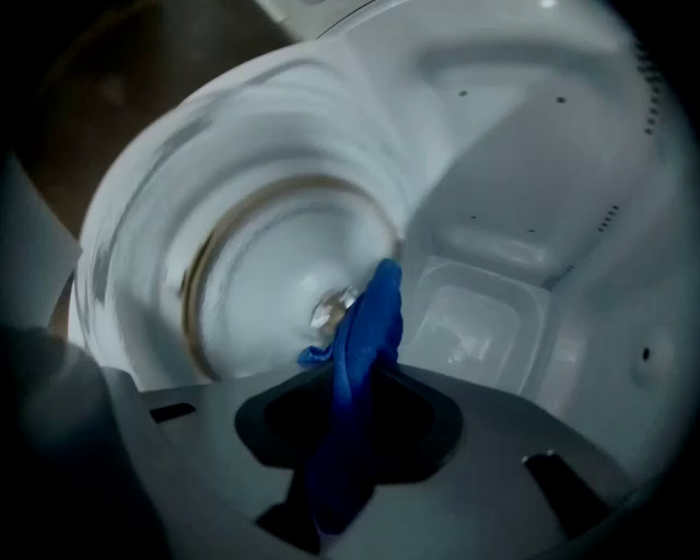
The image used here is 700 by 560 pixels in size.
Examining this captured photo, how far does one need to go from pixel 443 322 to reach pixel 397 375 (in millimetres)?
159

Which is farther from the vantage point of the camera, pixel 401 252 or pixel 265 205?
pixel 401 252

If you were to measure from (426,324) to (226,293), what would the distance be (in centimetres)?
22.6

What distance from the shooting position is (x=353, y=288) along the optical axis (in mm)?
125

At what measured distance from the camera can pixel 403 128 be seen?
0.10 metres

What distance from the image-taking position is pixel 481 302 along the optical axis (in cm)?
18.8

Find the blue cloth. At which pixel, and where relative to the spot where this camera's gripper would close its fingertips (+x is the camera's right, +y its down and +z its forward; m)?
(372, 318), offset (0.020, -0.026, 0.002)

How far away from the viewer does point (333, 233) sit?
0.10m

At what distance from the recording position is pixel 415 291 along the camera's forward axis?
0.693ft

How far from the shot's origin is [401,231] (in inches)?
5.90

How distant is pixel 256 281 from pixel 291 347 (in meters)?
0.05

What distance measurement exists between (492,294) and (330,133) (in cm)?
24.6

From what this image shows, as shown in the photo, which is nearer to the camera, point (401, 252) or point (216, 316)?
point (216, 316)

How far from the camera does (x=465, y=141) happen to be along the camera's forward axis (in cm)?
9.1

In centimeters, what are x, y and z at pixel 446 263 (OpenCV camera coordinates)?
(13.3, -2.3, 21.6)

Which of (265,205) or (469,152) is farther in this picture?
(469,152)

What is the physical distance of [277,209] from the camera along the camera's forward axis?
0.226 ft

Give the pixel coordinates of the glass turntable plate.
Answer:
[218, 218]

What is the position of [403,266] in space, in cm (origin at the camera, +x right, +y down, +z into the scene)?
(5.3, -1.4, 17.1)
